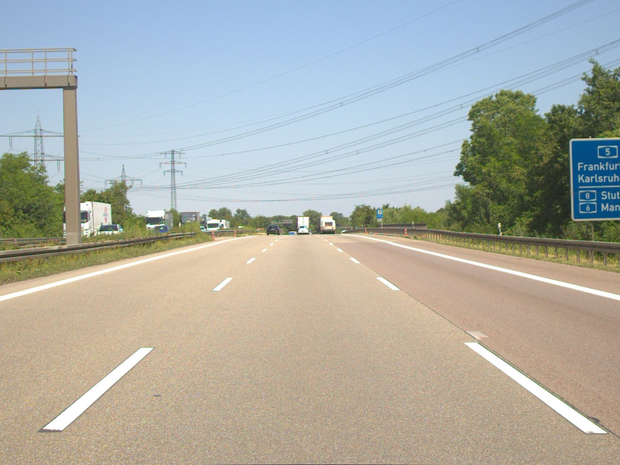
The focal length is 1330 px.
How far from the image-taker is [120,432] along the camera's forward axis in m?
9.35

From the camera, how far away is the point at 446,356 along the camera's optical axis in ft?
47.2

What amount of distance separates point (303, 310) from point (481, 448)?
40.9 feet

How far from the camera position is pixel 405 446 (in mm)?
8774

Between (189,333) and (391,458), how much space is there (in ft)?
29.8

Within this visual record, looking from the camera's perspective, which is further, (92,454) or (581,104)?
(581,104)

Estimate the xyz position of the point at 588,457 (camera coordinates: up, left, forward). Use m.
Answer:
(-1.42, -1.77, 8.46)

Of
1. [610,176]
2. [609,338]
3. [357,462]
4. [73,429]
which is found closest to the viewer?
[357,462]

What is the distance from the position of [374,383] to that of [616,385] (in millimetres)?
2179

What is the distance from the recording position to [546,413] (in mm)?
10207

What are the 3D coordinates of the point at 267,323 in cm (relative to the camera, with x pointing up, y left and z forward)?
(-128, 60, 1881)

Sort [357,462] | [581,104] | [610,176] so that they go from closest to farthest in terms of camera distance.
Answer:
[357,462]
[610,176]
[581,104]

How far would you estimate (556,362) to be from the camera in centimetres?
1371

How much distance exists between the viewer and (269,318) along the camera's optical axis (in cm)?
1979

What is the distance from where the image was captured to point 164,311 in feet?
67.8

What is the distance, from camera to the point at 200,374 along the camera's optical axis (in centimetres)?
1278

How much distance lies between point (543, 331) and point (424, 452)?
29.4ft

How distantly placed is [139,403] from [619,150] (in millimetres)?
40869

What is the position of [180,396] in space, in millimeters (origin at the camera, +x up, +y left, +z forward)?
(-1376, 1089, 11192)

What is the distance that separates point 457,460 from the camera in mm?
8348

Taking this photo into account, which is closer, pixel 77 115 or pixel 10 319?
pixel 10 319

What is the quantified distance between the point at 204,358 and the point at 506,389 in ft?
12.6
